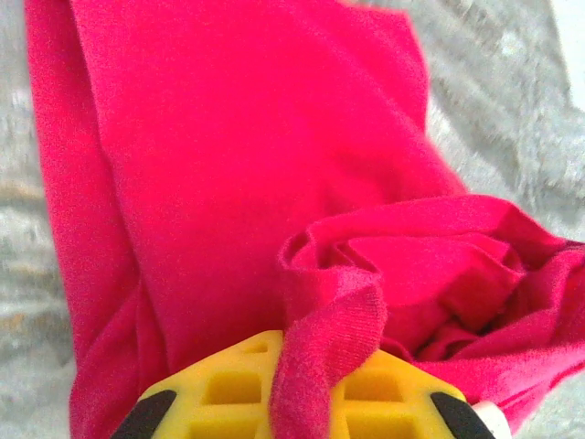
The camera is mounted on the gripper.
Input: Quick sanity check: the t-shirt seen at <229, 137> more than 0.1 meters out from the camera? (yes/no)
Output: yes
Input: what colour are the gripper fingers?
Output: They're yellow with some black parts.
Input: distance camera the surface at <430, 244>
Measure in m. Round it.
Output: roughly 0.13 meters
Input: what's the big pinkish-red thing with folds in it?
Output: It's a piece of fabric, probably a T-shirt or similar garment.
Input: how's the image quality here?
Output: Soft and grainy, bright lighting
